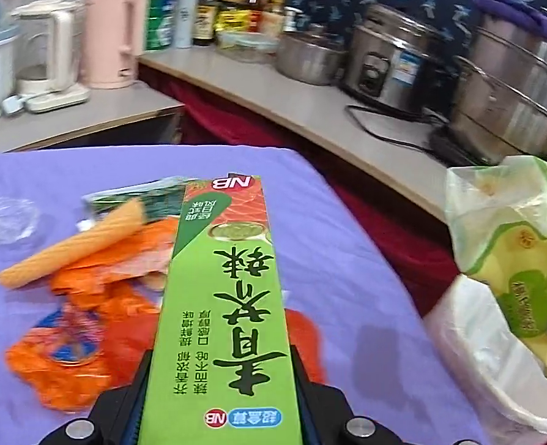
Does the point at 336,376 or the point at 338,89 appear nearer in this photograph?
the point at 336,376

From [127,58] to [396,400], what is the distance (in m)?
0.854

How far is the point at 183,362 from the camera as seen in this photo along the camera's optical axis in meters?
0.092

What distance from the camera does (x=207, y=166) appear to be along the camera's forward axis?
1.772ft

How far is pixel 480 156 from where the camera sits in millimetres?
697

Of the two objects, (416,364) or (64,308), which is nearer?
(64,308)

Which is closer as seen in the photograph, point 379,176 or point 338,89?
point 379,176

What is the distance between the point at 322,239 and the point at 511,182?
0.287m

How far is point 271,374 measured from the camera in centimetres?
9.1

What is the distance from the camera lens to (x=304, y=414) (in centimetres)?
8.4

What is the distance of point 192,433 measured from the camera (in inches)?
2.96

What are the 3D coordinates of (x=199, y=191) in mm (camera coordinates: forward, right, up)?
(167, -33, 14)

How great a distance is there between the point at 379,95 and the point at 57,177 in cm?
74.4

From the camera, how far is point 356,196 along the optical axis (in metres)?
0.740

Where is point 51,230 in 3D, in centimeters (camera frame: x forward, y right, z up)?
(35.5, -23.8, -0.4)

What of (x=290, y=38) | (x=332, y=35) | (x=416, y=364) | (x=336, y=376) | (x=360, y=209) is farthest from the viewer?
(x=332, y=35)

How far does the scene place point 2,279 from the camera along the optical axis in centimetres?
25.1

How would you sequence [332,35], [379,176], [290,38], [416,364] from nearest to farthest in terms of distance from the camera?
[416,364] → [379,176] → [290,38] → [332,35]

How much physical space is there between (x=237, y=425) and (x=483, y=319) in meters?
0.558

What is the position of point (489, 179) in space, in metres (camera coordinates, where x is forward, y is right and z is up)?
(0.224, 0.147, 0.032)

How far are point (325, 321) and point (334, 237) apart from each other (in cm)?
14.5

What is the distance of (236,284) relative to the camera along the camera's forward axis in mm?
118
